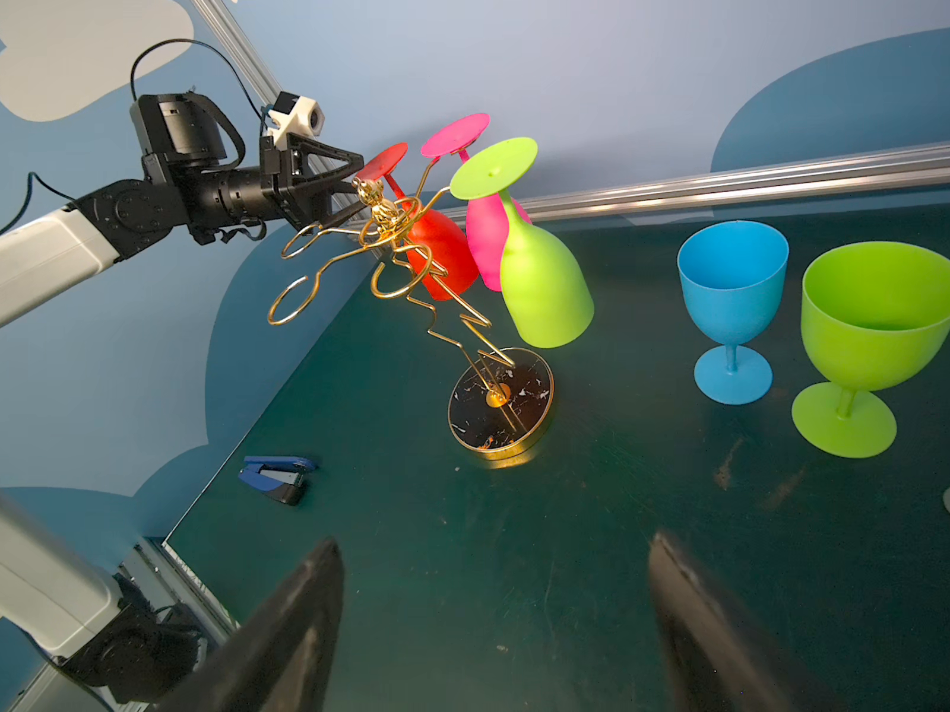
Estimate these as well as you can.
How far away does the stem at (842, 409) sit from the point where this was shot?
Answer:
About 371mm
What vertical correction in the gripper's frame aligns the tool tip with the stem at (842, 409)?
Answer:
Down 145mm
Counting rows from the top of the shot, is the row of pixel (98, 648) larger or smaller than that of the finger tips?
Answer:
Larger
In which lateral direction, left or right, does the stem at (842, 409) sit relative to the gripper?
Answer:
Right
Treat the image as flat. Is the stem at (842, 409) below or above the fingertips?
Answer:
Above
